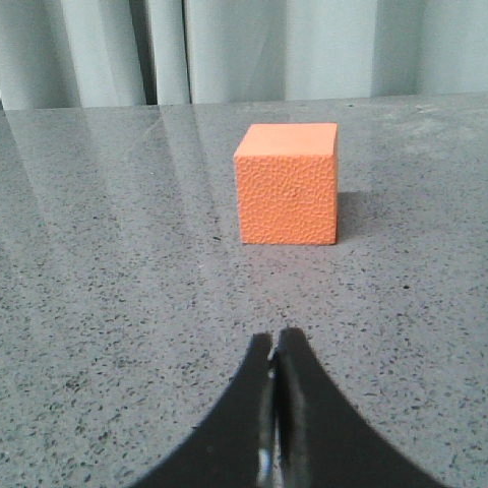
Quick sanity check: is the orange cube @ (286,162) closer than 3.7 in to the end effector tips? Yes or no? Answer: No.
